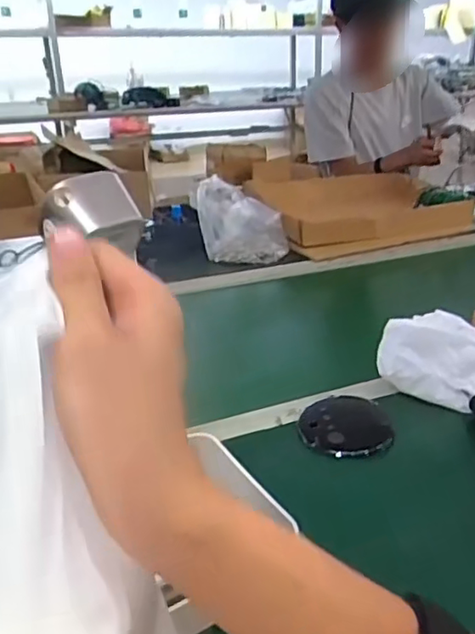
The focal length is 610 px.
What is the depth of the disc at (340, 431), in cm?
69.4
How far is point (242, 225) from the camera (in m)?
1.171
